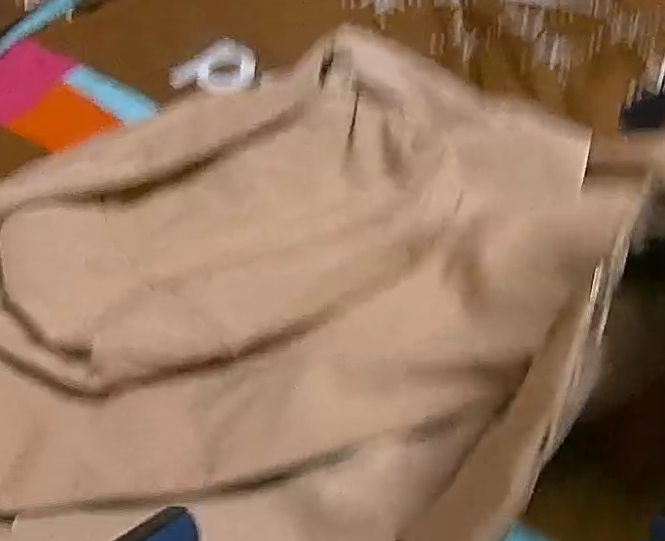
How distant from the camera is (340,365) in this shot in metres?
0.311

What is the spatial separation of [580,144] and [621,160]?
0.028m

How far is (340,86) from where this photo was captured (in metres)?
0.509

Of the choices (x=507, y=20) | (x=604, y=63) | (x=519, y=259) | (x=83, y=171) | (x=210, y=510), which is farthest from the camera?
(x=507, y=20)

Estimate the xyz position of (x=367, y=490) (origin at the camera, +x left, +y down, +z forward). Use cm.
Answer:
(-1.2, 8.0, 25.5)

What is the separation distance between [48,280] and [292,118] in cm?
18.3

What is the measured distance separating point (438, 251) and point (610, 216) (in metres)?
0.093

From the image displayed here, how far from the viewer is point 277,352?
33.2 centimetres

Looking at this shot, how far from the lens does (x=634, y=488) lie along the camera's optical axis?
24.5 cm

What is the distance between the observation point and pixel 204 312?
1.125ft

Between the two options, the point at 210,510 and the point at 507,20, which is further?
the point at 507,20

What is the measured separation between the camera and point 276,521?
25.1 cm

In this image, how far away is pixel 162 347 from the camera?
0.325m

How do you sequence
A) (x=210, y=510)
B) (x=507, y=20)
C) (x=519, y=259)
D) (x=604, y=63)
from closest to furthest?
(x=210, y=510) < (x=519, y=259) < (x=604, y=63) < (x=507, y=20)

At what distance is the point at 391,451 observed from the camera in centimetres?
27.0

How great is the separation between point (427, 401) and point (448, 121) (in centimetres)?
24.4

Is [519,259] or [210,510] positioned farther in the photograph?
[519,259]

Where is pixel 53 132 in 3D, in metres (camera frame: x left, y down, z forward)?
(0.212, -0.106, 0.511)

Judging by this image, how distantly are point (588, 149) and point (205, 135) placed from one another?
0.240 meters

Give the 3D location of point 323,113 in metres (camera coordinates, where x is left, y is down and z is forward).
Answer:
(0.007, -0.101, 0.457)

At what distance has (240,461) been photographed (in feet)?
0.897

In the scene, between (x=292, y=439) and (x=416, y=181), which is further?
(x=416, y=181)

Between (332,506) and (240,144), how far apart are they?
0.838 ft
